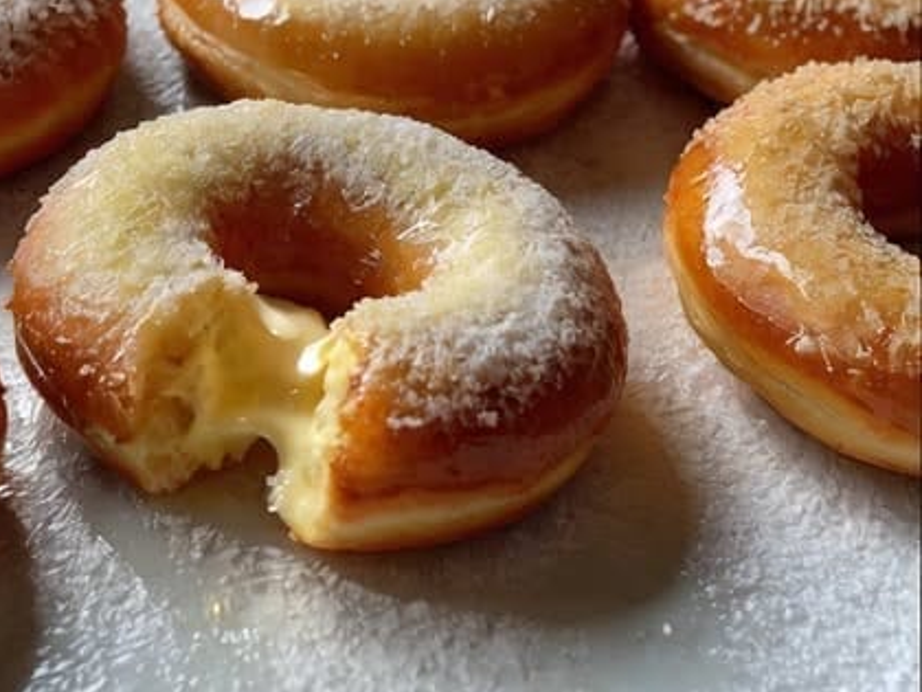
How much distance lies between the glazed doughnut seen at [255, 348] and the spot at [240, 337], point to point? [centimetres] Just the number.
=> 0.3
What depth does the camera see the glazed doughnut seen at [255, 348] at? [centimetres] Just the number.
=> 39.2
What's the distance from my viewpoint to the spot at [266, 176]? [centimetres] Just the number.
=> 41.1
From the camera, how far is the spot at [617, 192]? [centimetres] Just the number.
=> 44.8
